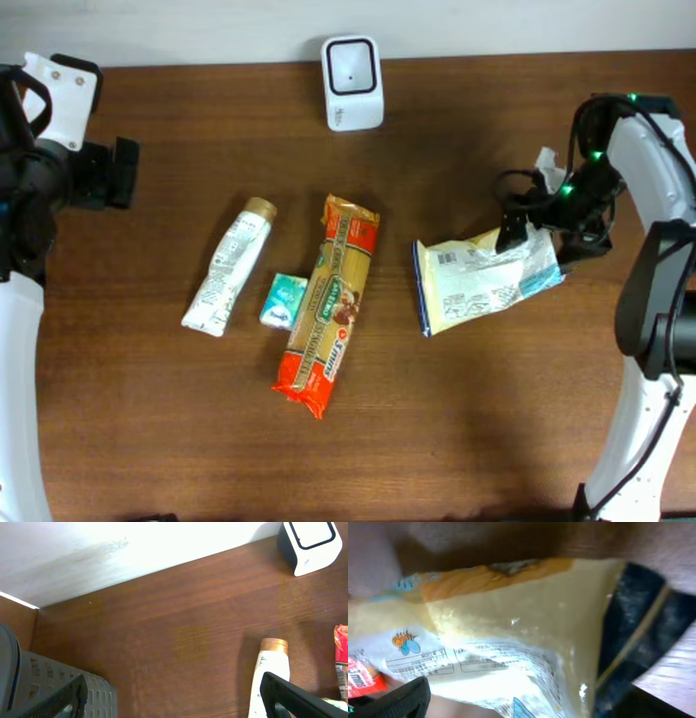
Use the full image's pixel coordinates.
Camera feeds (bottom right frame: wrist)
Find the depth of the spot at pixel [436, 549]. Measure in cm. 12.5 centimeters.
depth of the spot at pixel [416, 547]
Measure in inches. 5.1 inches.
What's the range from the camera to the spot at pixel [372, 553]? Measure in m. 0.150 meters.
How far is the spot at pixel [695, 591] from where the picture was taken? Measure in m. 0.089 meters.
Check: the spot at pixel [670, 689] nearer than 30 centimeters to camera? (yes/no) Yes.
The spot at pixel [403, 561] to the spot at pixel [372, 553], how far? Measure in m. 0.034 meters.
